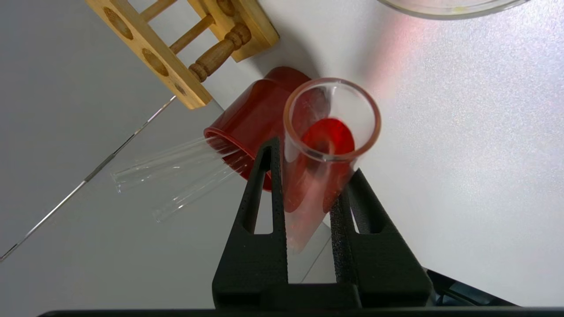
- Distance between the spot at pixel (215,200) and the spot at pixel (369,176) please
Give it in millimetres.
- 245 millimetres
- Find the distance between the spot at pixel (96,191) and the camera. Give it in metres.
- 0.358 metres
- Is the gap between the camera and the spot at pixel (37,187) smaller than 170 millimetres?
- No
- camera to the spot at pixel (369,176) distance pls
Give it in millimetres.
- 318 millimetres
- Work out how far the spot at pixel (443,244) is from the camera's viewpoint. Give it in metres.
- 0.331 metres
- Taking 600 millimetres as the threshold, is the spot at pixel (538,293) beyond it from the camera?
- No
